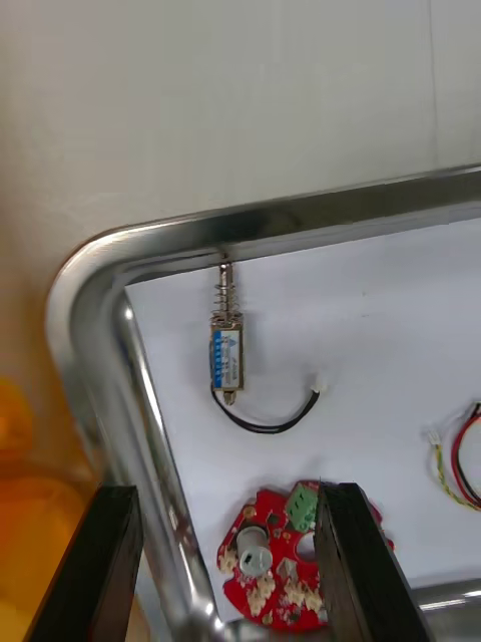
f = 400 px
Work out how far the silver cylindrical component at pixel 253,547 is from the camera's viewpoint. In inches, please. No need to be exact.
7 in.
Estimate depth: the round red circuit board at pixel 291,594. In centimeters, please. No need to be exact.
21 cm.
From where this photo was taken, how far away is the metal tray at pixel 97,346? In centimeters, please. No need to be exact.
16 cm.
